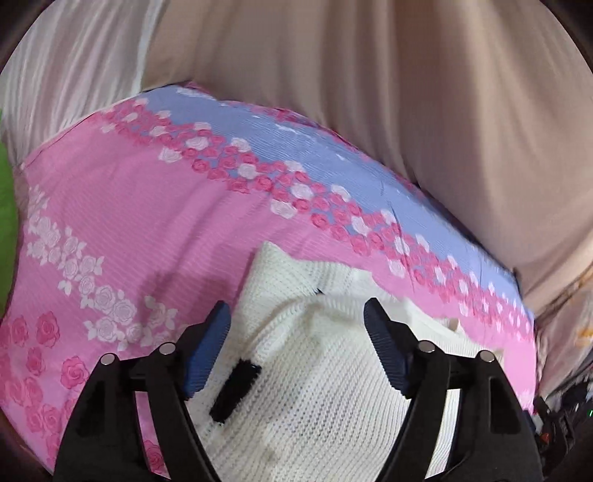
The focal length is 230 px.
Question: Depth to the dark strip at x=235, y=388, please. Give it in m.
Answer: 0.144 metres

Question: What is the depth value of the point at x=449, y=83? Give it in m.
Answer: 0.289 metres

Question: In this picture, how far from the camera is the point at x=407, y=377? Give it in m.
Answer: 0.063 metres

Question: Between the point at x=375, y=173 and the point at x=166, y=125, which is at greater depth?
Answer: the point at x=375, y=173

Question: Which is nearer to us in this shot, the point at x=455, y=275 or the point at x=454, y=247?
Answer: the point at x=455, y=275

